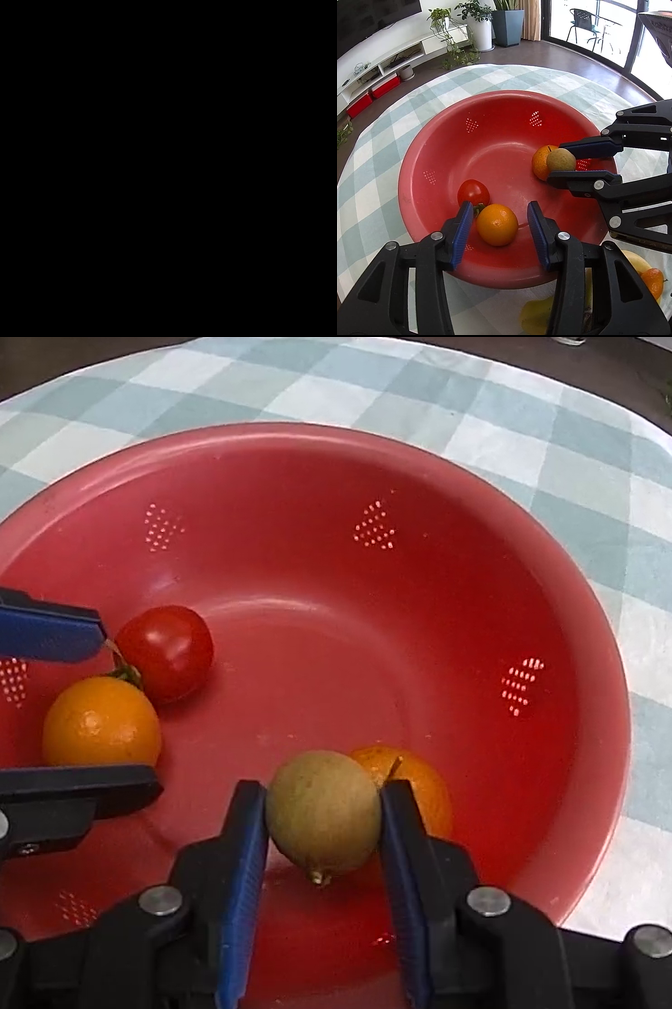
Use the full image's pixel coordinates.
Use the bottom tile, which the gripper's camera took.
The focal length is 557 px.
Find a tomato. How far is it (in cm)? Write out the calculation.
Position in the image: (166, 653)
Opposite edges: (148, 608), (191, 696)
Size in pixels = √((191 − 148)² + (696 − 608)²) = 98 px
Actual size ≈ 3.2 cm
Depth = focal length × actual size / size in pixels = 557 × 3.2 / 98 = 18.2 cm
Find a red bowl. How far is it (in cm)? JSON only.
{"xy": [301, 436], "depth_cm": 19.0}
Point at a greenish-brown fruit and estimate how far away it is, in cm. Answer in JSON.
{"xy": [325, 826], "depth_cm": 10.6}
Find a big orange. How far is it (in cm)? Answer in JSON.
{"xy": [101, 726], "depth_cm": 14.4}
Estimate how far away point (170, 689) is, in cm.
17.1
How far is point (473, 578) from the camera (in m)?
0.176
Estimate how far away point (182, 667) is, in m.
0.171
